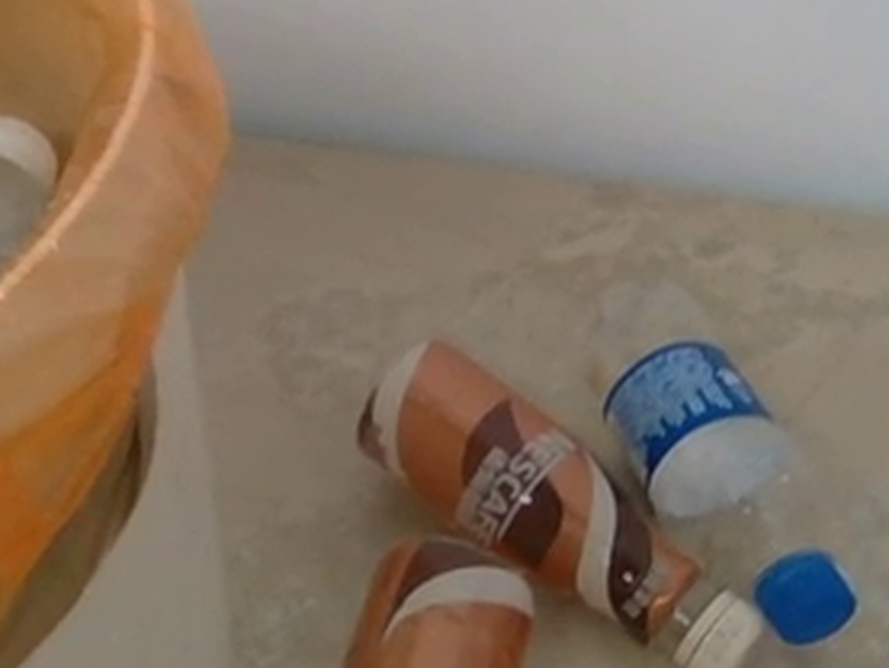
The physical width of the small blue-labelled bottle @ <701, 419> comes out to 5.7 centimeters.
